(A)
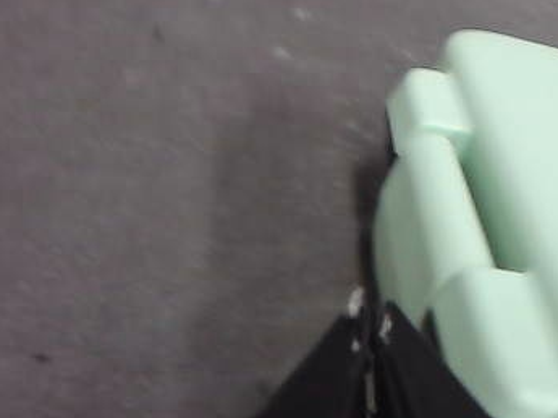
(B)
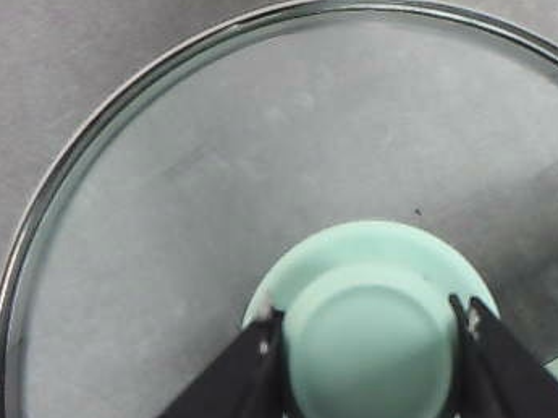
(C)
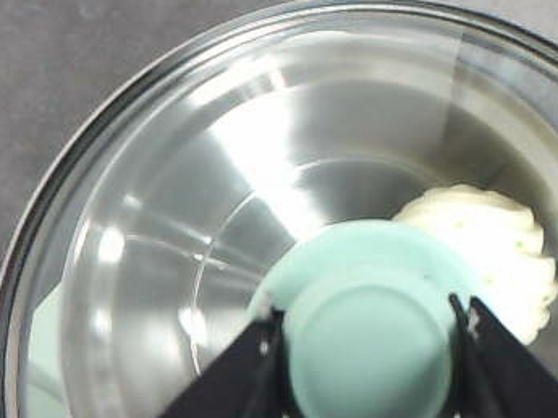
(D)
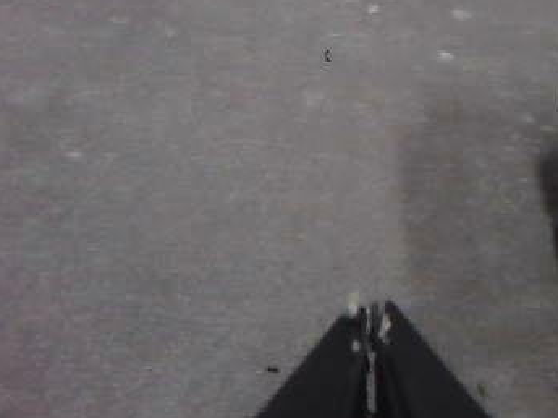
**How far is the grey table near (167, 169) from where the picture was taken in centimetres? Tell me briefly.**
Roughly 35 centimetres.

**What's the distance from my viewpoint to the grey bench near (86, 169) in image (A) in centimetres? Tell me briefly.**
It's roughly 33 centimetres from the lens.

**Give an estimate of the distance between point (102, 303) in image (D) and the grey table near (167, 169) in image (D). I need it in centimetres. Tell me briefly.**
About 9 centimetres, straight-line.

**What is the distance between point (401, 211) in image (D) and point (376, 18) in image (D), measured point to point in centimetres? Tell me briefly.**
approx 21 centimetres

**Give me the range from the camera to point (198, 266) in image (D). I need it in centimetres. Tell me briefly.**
About 30 centimetres from the camera.

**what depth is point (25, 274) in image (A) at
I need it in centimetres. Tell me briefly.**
I'd say 28 centimetres.

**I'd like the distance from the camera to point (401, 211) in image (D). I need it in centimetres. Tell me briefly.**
It's roughly 33 centimetres from the lens.

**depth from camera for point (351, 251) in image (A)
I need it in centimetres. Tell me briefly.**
Approximately 33 centimetres.

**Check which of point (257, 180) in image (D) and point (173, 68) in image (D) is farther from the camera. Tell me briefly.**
My answer is point (173, 68) in image (D).

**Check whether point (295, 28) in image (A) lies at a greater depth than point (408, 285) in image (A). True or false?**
True.

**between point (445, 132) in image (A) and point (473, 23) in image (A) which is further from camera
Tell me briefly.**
I think point (473, 23) in image (A).

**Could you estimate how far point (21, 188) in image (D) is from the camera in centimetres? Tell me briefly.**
34 centimetres or so.

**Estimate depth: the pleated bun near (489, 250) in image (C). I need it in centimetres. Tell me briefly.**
I'd say 18 centimetres.

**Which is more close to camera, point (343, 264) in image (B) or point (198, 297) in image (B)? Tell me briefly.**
point (343, 264) in image (B)

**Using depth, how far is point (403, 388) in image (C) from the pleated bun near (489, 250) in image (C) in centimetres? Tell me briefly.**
About 8 centimetres apart.

